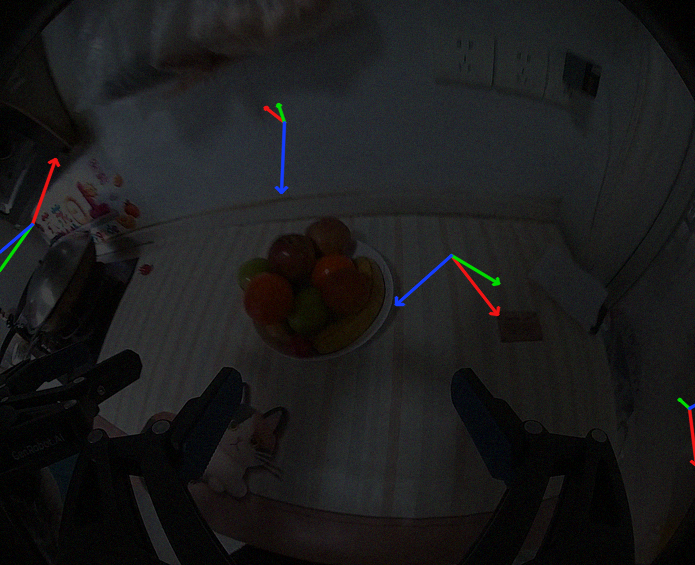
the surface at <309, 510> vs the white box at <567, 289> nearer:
the surface at <309, 510>
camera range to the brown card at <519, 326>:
330 mm
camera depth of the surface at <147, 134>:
340 mm
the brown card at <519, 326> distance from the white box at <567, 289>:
124 mm
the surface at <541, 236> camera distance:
411 mm
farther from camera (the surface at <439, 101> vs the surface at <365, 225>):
the surface at <365, 225>
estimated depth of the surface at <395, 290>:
395 mm
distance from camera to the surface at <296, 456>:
283 mm
